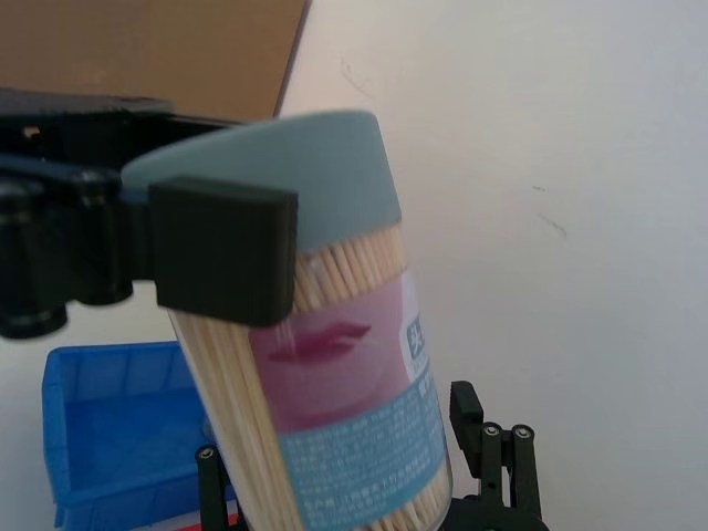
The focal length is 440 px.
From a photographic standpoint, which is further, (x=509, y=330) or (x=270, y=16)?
(x=270, y=16)

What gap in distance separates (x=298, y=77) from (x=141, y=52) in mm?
245

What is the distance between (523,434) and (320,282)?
0.076m

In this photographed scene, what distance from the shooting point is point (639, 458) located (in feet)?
1.102

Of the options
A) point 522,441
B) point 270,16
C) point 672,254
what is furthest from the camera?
point 270,16

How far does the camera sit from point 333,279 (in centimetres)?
8.9

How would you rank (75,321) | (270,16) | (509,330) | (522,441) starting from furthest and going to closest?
(270,16), (75,321), (509,330), (522,441)

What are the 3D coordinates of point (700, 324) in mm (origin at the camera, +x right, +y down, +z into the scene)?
(250, 42, 309)

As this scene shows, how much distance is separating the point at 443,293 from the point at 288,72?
1.638 feet

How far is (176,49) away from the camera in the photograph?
0.647 m

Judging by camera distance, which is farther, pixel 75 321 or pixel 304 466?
pixel 75 321

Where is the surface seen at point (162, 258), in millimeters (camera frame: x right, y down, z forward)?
(-34, -1, 79)

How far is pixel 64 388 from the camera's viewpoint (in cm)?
43.7

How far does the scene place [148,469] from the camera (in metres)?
0.419

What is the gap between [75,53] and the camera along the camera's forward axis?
1.934 feet

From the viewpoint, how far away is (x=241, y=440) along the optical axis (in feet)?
0.296

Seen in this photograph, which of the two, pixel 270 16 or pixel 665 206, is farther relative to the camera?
pixel 270 16

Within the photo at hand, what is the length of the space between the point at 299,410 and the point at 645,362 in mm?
348

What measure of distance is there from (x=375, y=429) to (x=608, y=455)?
35.4 centimetres

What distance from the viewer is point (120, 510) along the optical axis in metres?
0.345

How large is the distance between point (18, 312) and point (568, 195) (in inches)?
16.04

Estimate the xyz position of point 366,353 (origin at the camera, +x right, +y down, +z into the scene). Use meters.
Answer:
(0.003, 0.017, 0.087)

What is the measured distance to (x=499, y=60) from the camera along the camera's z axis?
44.3cm
